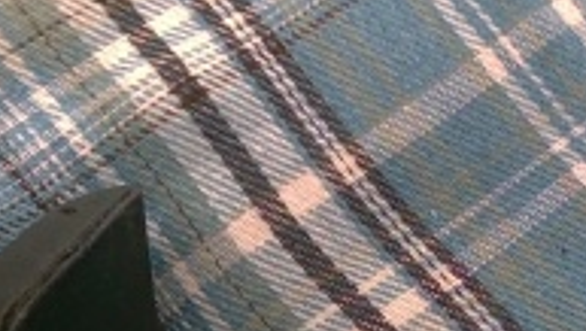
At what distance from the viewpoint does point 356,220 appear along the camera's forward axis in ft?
0.332

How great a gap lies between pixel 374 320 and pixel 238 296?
0.82 inches

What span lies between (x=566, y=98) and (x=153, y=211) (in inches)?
2.69

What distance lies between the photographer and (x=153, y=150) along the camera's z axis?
10.3 centimetres

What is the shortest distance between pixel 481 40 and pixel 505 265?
3.7cm

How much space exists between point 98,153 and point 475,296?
0.061m

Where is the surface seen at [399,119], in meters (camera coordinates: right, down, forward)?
(0.017, -0.007, 0.105)

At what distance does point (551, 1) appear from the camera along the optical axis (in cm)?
10.8

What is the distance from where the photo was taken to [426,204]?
0.102m

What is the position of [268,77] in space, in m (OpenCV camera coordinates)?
(-0.004, -0.014, 0.107)

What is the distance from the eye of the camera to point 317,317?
0.322 feet

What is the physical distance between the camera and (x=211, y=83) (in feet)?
0.347

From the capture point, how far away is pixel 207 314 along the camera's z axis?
0.099m

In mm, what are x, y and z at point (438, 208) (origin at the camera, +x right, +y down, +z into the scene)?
(23, 7, 102)

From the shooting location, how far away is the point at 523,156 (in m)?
0.103

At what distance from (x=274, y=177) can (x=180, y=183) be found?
0.014 m

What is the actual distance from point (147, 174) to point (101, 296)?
0.030 meters

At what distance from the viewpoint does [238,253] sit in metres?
0.101
